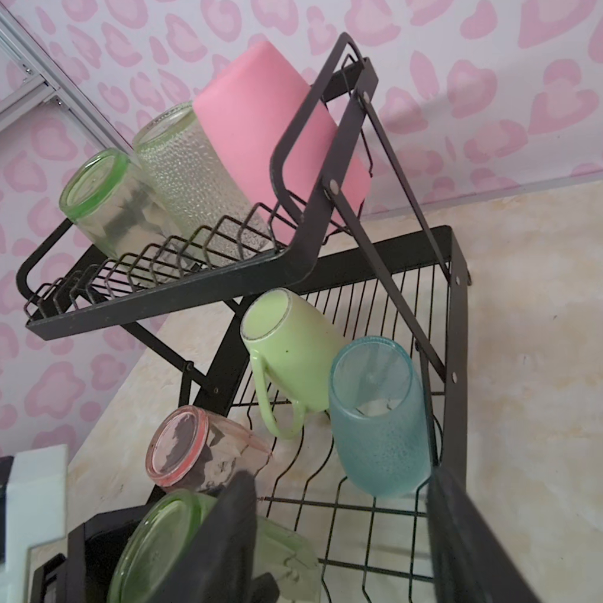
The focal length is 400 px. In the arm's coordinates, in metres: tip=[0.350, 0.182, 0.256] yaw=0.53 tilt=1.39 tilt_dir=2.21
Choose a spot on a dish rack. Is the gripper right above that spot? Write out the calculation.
Dish rack: at (389, 289)
Going straight down, the gripper lands: below the picture
Gap right in the picture ~ -0.005 m
Gap up in the picture ~ 0.148 m
Picture right, in the arm's axes = (cos(yaw), sin(yaw)) = (cos(0.53), sin(0.53)) = (0.863, 0.506)
Picture up, in the arm's axes = (-sin(yaw), cos(yaw)) = (-0.506, 0.863)
Move = gap right * picture right + gap up * picture up = -0.005 * (0.863, 0.506) + 0.148 * (-0.506, 0.863) = (-0.079, 0.125) m
Goal = tip + move = (0.350, 0.182) + (-0.079, 0.125) = (0.271, 0.307) m
Distance to move = sqrt((-0.079)**2 + 0.125**2) = 0.148 m
Lined up (within 0.02 m)? 0.148 >= 0.02, so no
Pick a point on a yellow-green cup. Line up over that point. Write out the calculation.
Yellow-green cup: at (290, 338)
Going straight down, the gripper lands: below the picture
Gap right in the picture ~ -0.118 m
Gap up in the picture ~ 0.193 m
Picture right, in the arm's axes = (cos(yaw), sin(yaw)) = (cos(0.53), sin(0.53)) = (0.863, 0.506)
Picture up, in the arm's axes = (-sin(yaw), cos(yaw)) = (-0.506, 0.863)
Move = gap right * picture right + gap up * picture up = -0.118 * (0.863, 0.506) + 0.193 * (-0.506, 0.863) = (-0.199, 0.107) m
Goal = tip + move = (0.350, 0.182) + (-0.199, 0.107) = (0.151, 0.289) m
Distance to move = sqrt((-0.199)**2 + 0.107**2) = 0.226 m
Lined up already (within 0.02 m)? 0.226 >= 0.02, so no
